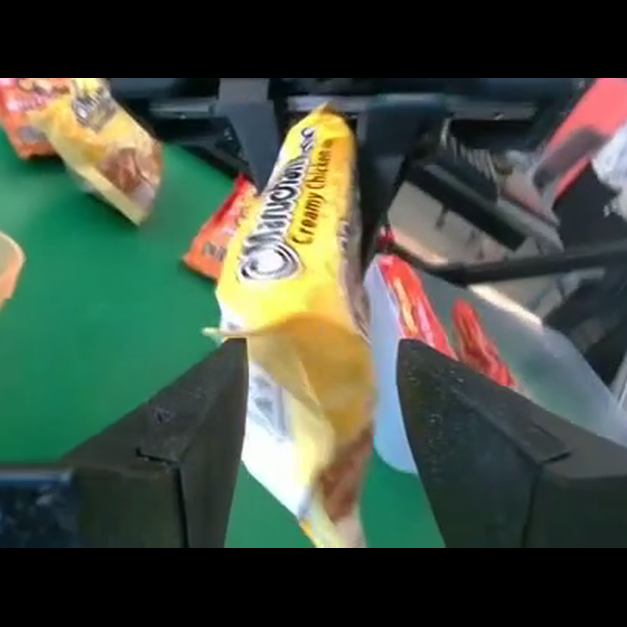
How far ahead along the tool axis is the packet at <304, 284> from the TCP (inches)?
0.4

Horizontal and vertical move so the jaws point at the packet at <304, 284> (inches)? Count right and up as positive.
[-0.2, +0.5]

